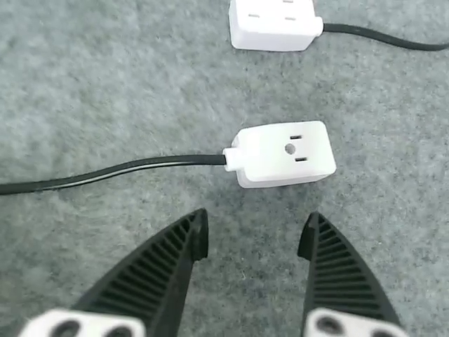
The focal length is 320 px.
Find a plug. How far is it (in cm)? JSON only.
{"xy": [283, 154], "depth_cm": 16.0}
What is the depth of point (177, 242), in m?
0.11
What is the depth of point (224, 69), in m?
0.19
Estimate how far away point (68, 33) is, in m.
0.18
